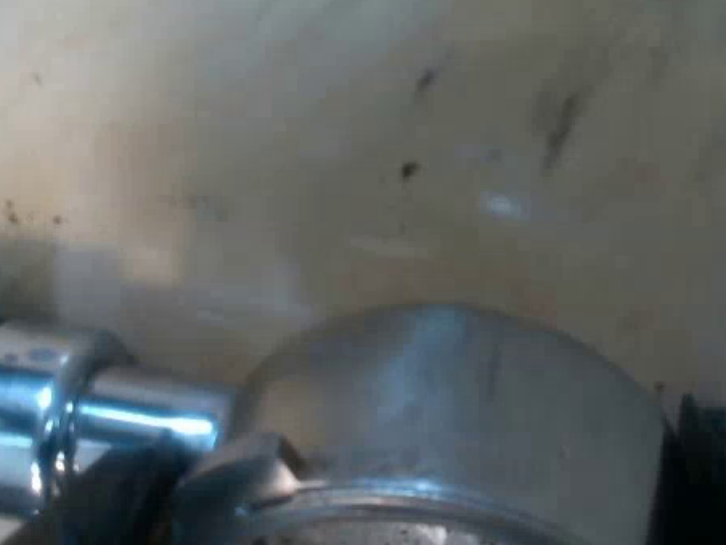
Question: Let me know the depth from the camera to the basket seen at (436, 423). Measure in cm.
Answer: about 9.2 cm

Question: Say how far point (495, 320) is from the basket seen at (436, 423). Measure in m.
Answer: about 0.020 m

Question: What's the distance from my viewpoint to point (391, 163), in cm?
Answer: about 11.0 cm

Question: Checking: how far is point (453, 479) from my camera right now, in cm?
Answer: about 8.6 cm

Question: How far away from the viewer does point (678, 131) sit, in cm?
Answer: about 9.8 cm

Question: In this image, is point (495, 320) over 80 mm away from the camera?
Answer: yes

